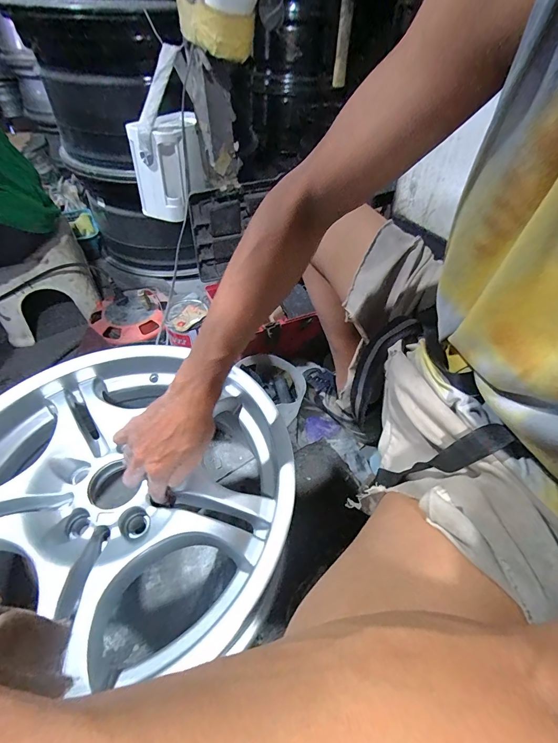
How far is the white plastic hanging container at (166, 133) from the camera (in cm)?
62.5
